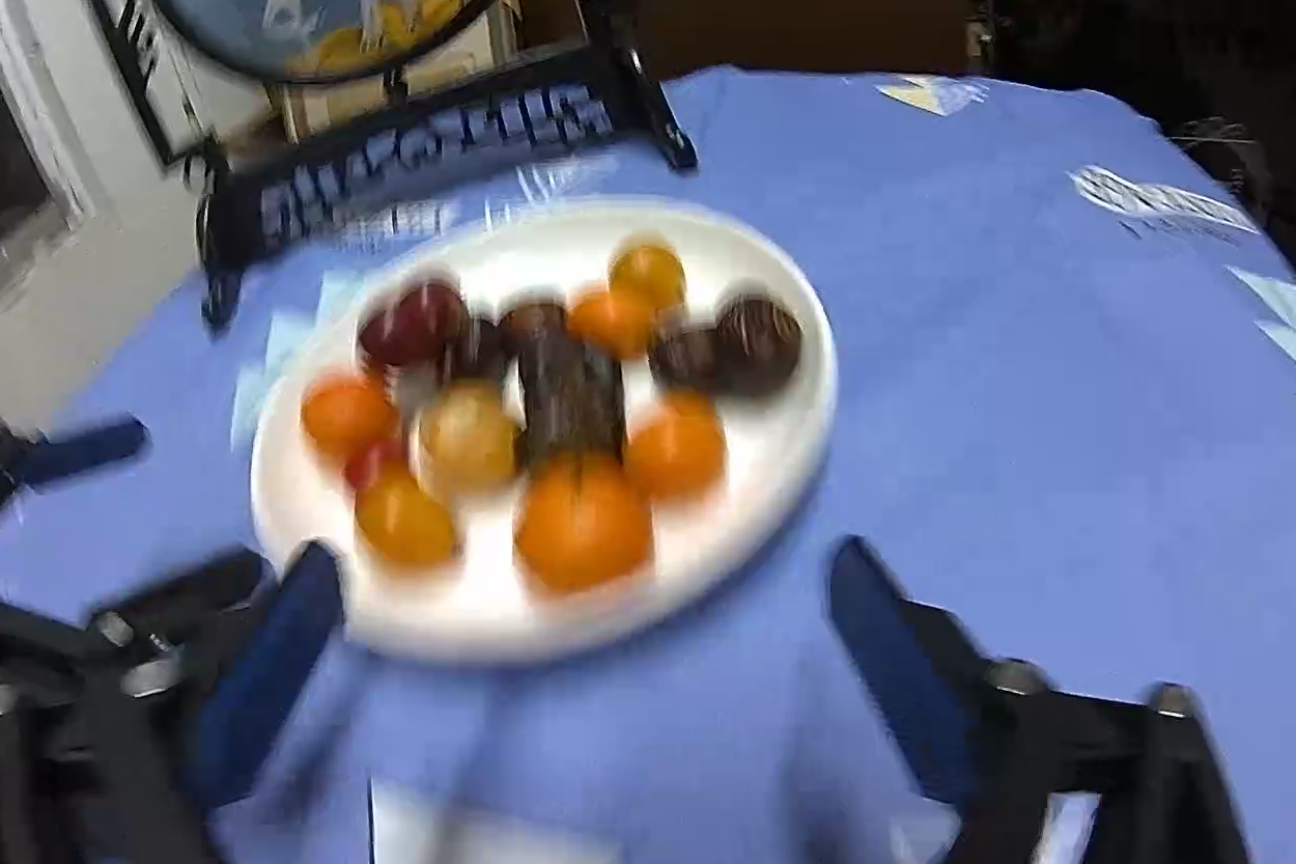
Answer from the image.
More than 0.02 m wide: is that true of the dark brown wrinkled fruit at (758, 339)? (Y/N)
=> Y.
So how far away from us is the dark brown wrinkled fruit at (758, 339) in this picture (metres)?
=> Approx. 0.243 m.
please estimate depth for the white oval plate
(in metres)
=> Approx. 0.179 m.
